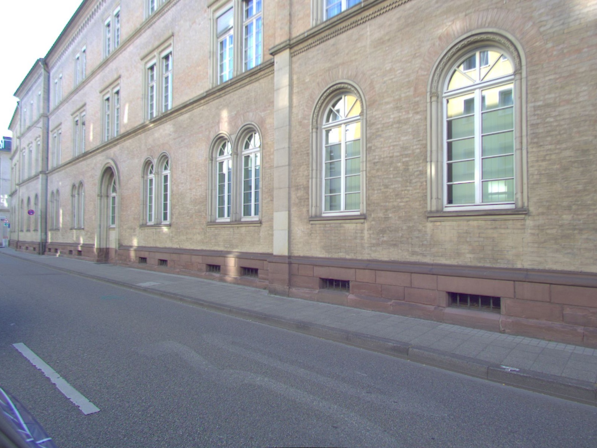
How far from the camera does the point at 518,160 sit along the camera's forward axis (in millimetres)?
5550

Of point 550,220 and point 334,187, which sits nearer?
point 550,220

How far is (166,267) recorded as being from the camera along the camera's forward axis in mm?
14035

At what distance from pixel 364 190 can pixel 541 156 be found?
306cm

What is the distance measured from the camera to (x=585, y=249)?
483cm

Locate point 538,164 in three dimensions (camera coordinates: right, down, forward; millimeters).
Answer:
(3449, -835, 5244)

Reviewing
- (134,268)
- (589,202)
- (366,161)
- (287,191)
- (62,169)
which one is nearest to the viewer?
(589,202)

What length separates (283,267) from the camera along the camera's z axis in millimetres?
8795

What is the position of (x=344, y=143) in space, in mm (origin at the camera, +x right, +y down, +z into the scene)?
(996, -1702, 8063)

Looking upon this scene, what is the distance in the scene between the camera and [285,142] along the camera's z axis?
8952 millimetres

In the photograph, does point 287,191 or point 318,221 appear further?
point 287,191

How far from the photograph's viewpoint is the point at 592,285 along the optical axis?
4.72 m

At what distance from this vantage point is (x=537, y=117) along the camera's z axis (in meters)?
5.27

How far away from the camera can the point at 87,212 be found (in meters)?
21.3

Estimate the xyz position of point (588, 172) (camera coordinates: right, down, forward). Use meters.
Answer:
(3.84, -0.66, 4.82)

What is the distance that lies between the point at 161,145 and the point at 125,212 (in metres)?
4.33

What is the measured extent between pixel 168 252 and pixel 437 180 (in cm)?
1053

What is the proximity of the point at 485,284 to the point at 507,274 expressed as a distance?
0.36 meters

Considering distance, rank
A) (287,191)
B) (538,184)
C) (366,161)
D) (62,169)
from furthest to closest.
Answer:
(62,169) > (287,191) > (366,161) > (538,184)

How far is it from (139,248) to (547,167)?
14.9 meters

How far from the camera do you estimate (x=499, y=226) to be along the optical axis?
5587 millimetres

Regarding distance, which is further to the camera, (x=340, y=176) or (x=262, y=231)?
(x=262, y=231)

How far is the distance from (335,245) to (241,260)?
368 cm
